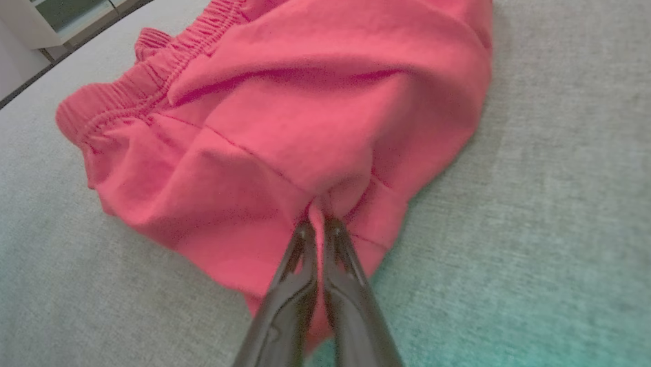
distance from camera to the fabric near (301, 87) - 11.1 cm
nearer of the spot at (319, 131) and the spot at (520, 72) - the spot at (319, 131)
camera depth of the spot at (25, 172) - 23.2 cm
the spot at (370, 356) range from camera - 5.9 cm
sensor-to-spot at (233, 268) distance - 10.9 cm
